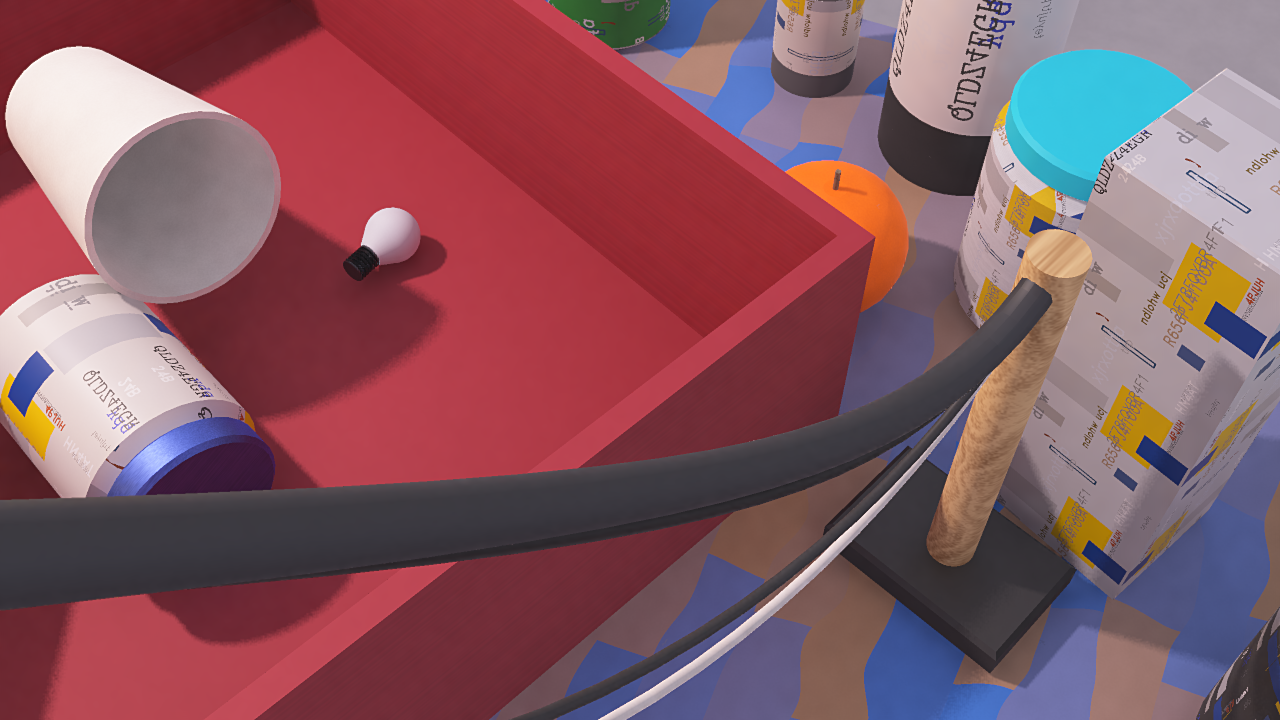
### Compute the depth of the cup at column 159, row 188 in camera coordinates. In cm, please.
61.1cm

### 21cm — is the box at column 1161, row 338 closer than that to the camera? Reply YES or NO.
NO

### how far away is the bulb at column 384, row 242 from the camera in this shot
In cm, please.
62.2cm

